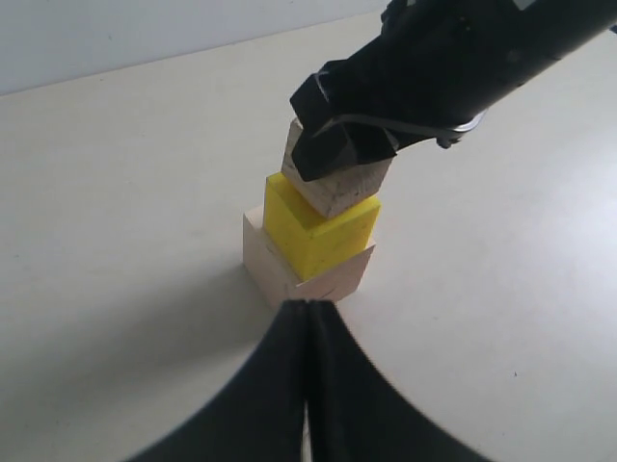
- More than 80 centimeters between the camera and the point at column 81, row 394? Yes or no?
= no
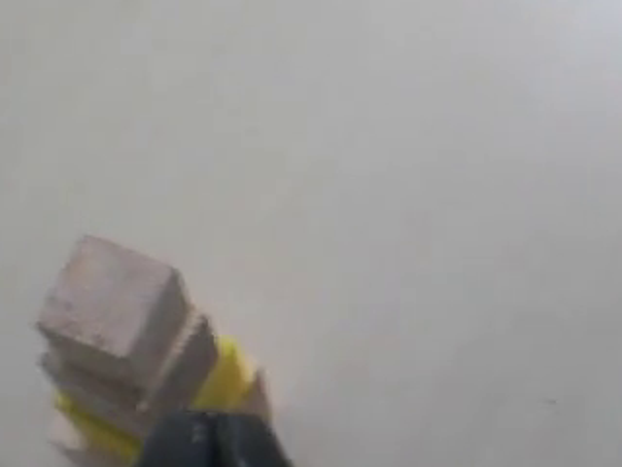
- More than 30 centimeters between the camera and the point at column 14, row 380? Yes or no?
= yes
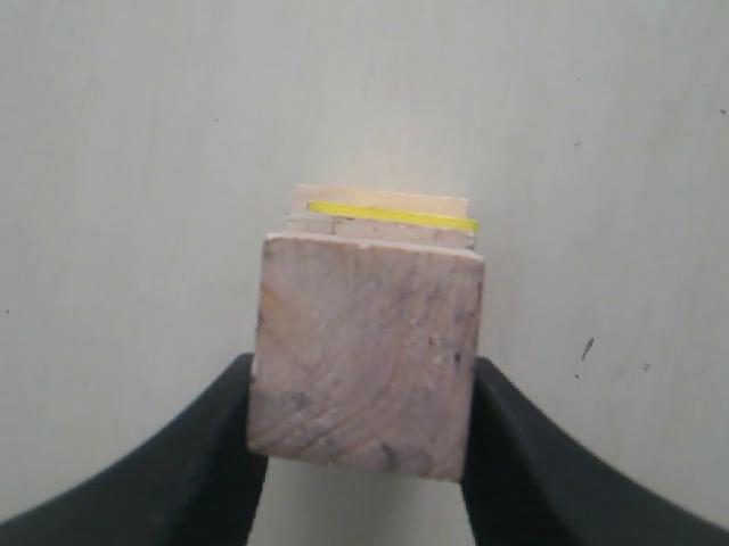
- More than 4 centimeters between the camera and the point at column 449, row 289? Yes or no?
= yes
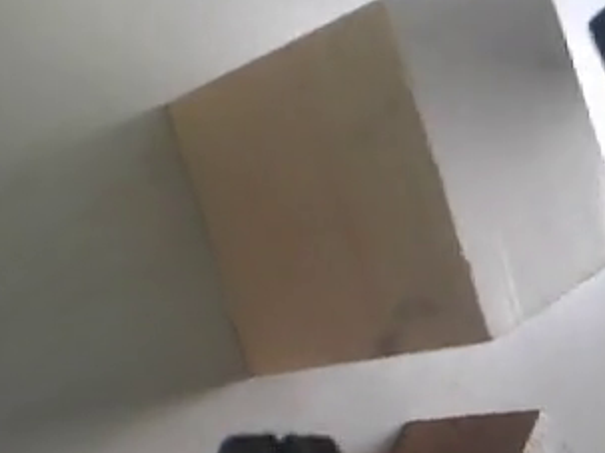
- More than 12 centimeters between the camera and the point at column 214, row 442? Yes or no?
= yes
